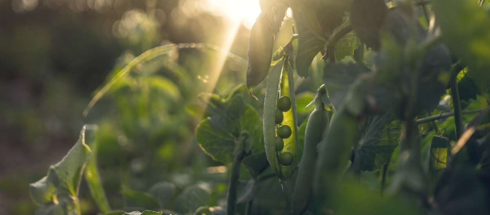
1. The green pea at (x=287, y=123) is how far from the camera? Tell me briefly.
Seen from the camera, the green pea at (x=287, y=123) lies at a depth of 35.9 cm.
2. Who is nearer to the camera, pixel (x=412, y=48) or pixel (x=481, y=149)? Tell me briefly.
Of pixel (x=412, y=48) and pixel (x=481, y=149), the shallower in depth is pixel (x=412, y=48).
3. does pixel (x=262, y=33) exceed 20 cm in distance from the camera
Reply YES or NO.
YES
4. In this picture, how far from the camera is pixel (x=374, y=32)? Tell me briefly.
The z-distance from the camera to pixel (x=374, y=32) is 28.1 cm.
